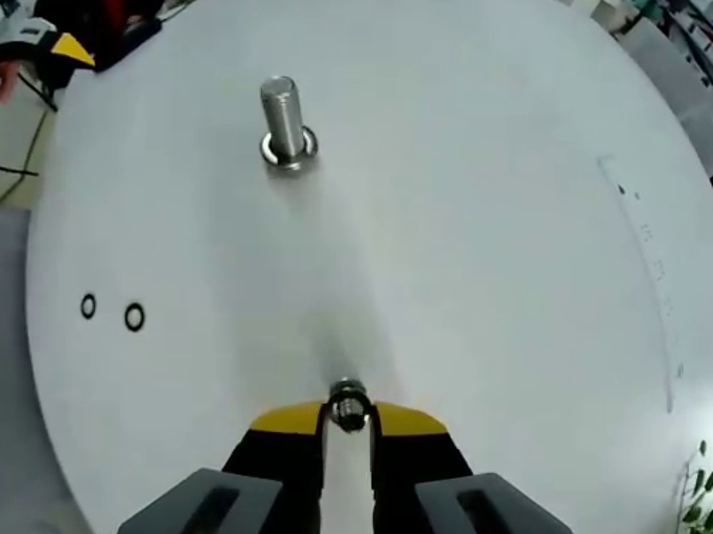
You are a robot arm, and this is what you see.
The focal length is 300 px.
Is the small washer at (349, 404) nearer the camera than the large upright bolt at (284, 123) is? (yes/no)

yes

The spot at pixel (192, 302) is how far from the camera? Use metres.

0.160 metres

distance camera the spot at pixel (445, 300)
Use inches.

6.7 inches

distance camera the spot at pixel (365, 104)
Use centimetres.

20.7 centimetres

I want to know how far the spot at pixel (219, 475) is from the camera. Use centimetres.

5.3 centimetres

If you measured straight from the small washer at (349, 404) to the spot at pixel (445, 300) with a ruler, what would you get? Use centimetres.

8.5 centimetres

